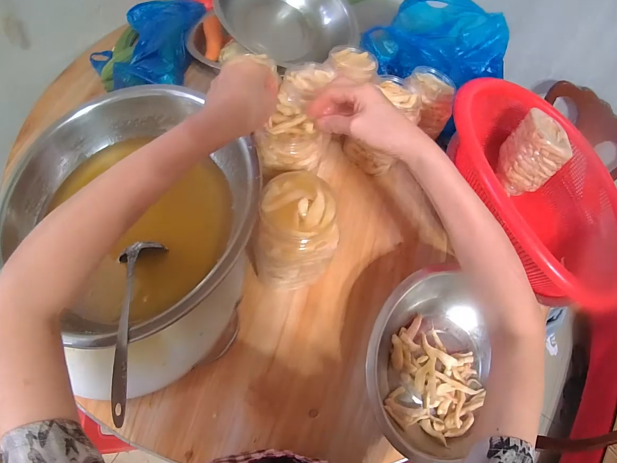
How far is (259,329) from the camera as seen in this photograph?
43.5 cm

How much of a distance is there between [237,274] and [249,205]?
128 millimetres

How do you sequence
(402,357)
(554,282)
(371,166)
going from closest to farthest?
(554,282) < (402,357) < (371,166)

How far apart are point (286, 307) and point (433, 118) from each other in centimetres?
41.0

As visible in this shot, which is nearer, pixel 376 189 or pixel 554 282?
pixel 554 282

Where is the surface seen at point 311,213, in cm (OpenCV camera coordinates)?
(0.3, -1.9, 34.5)

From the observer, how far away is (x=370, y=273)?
49.6 cm

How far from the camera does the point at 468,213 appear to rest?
0.996ft

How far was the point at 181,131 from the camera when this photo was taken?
0.841ft

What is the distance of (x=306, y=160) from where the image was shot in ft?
1.387

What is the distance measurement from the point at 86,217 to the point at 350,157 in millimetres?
467

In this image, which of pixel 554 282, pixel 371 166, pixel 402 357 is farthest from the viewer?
pixel 371 166

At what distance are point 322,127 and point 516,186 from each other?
0.413m

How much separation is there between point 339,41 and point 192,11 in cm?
34.2

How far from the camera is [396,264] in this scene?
50.7 centimetres

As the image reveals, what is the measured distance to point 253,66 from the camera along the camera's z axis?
30.6cm

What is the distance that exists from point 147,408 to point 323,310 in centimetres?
29.1

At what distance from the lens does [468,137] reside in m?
0.382

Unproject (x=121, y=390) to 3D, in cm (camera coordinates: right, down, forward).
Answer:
(-15.8, 13.4, 22.1)

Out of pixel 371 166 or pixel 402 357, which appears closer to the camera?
pixel 402 357

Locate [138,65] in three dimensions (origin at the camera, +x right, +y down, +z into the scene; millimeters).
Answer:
(-328, -342, 528)

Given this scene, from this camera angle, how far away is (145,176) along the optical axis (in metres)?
0.239
